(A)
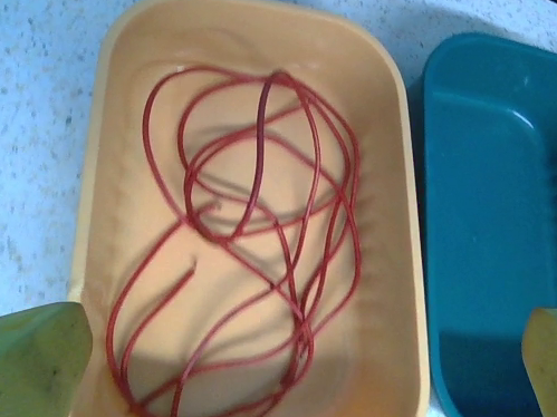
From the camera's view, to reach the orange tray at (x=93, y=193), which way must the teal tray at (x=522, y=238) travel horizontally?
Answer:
Left.
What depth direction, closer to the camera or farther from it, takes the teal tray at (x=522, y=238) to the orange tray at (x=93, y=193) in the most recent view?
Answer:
Closer.
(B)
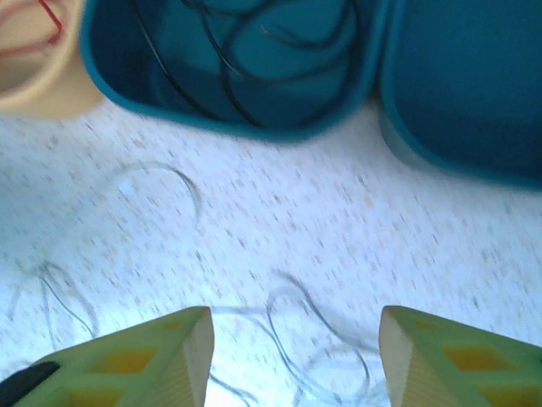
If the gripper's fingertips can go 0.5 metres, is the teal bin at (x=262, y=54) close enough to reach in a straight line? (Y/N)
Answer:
Y.
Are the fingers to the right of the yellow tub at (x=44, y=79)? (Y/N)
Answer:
Y.
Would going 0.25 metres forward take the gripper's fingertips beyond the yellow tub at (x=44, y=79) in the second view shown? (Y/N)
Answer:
Y.
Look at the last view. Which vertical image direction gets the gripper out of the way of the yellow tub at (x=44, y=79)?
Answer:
Down.
